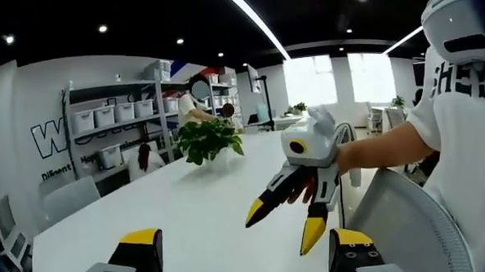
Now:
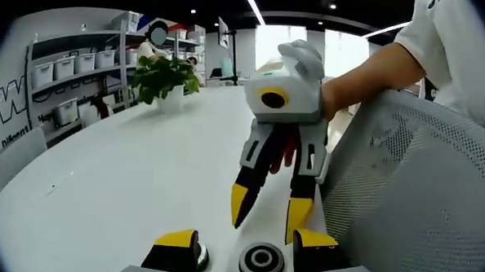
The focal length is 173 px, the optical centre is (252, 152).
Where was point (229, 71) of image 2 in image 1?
[265, 116]
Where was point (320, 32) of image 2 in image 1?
[343, 58]
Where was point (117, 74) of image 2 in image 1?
[157, 121]
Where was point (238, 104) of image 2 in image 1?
[279, 160]
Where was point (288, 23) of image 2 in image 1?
[312, 53]
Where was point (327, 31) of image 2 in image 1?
[349, 55]
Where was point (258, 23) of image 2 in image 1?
[283, 58]
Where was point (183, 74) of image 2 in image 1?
[227, 138]
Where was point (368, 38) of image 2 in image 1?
[388, 54]
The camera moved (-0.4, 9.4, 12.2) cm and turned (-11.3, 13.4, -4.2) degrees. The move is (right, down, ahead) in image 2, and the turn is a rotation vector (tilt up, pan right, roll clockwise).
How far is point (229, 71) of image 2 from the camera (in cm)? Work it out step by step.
In image 1: (265, 116)
Lens distortion: too large to triangulate
Estimated depth ≈ 198.3 cm
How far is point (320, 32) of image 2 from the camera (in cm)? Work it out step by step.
In image 1: (343, 58)
Lens distortion: too large to triangulate
Estimated depth ≈ 448.3 cm
